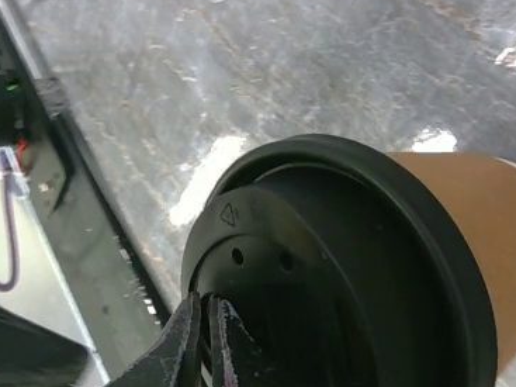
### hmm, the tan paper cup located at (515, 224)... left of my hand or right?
right

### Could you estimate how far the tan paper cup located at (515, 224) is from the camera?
~132 mm

